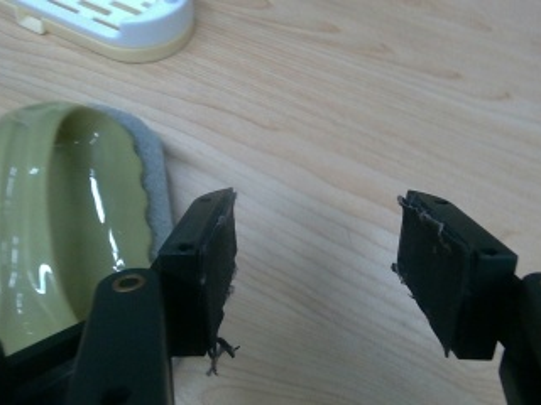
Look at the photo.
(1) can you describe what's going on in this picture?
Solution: a black gripper with worn, frayed finger pads is open over a pale wood-grain table. to the left is a shiny olive-green object with a wavy edge and a grey base, and a white slotted item with a cream-coloured base sits at the top left.
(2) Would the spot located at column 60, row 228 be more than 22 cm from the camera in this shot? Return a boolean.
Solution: False
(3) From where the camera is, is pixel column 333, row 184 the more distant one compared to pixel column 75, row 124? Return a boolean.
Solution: True
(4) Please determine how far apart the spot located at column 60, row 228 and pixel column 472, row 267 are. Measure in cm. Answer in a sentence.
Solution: Going straight from the spot located at column 60, row 228 to pixel column 472, row 267 covers 12.5 cm.
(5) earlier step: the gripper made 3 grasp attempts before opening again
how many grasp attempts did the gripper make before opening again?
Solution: it made 3 grasp attempts.
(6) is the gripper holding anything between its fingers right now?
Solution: no, it's empty.
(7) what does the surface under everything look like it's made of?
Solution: it looks like wood, or something with a wood-grain finish.
